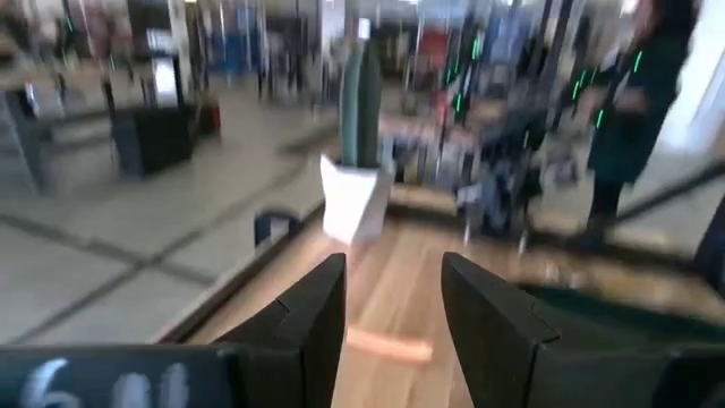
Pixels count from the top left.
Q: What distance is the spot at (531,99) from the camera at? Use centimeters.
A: It's roughly 58.3 centimeters from the lens.
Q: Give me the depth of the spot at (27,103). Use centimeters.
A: 269.0 centimeters or so.
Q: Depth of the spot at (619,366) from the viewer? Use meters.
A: It's about 0.043 meters away.
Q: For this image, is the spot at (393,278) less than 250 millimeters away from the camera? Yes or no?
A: no
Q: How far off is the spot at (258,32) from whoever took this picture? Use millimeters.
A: The spot at (258,32) sits about 5054 millimeters away.
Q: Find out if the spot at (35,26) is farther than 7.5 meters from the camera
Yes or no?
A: no
